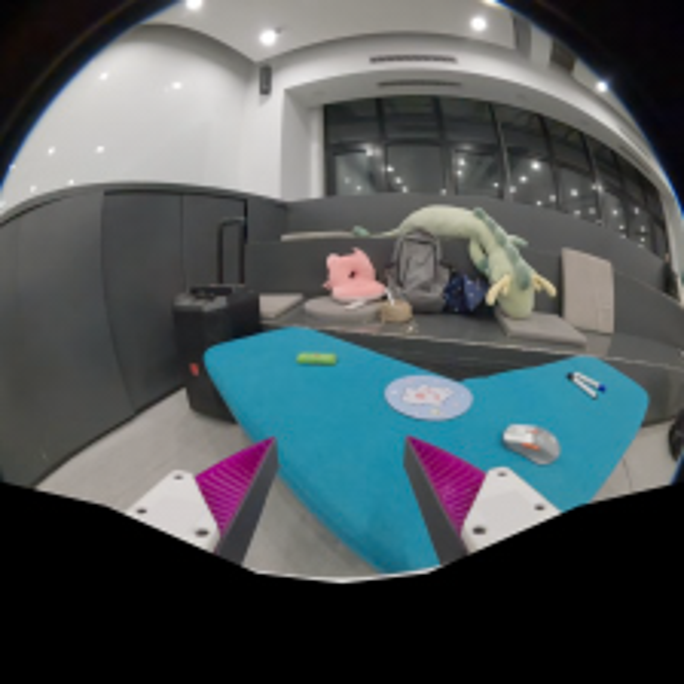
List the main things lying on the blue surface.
Green object, round mat, mouse, pens
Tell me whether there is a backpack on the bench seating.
Yes, there is a grey backpack on the bench.
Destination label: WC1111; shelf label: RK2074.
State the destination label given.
The destination label is WC1111.
What's the depth to the teal table at <367, 413> in mm? Answer in JSON.
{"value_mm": 525}
Looking at this photo, what's the depth of the grey computer mouse at <532, 444> in mm? Answer in JSON.
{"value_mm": 338}
Estimate how far from the lens the black suitcase at <206, 322> is. (Unit: mm) Answer in JSON.
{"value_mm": 907}
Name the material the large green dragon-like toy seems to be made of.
Soft plush fabric
